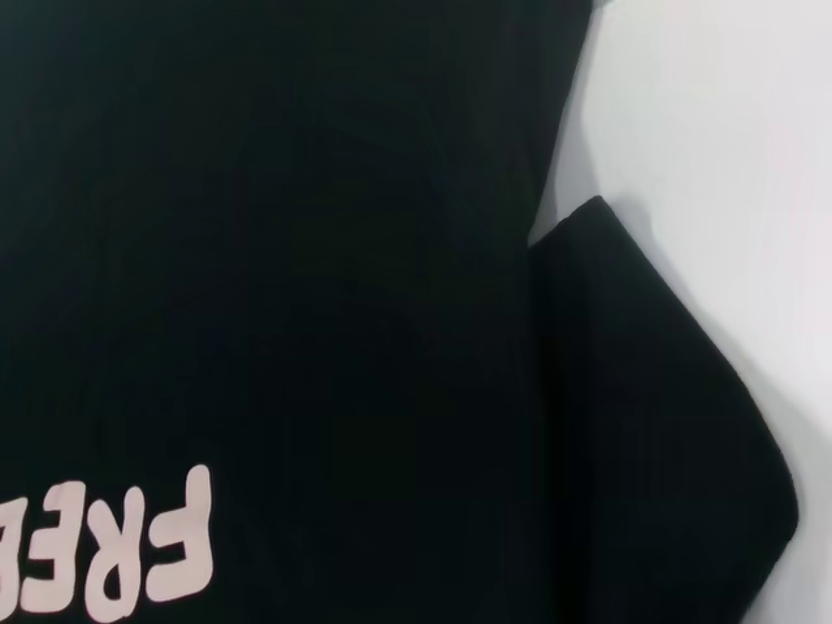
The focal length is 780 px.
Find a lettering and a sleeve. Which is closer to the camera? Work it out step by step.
Lettering: pixel (129, 553), depth ≈ 31.6 cm
Sleeve: pixel (649, 441), depth ≈ 22.4 cm
Depths: 22.4 < 31.6
Answer: sleeve
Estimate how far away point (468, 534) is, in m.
0.241
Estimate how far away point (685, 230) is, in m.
0.241
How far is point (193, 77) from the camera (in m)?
0.419
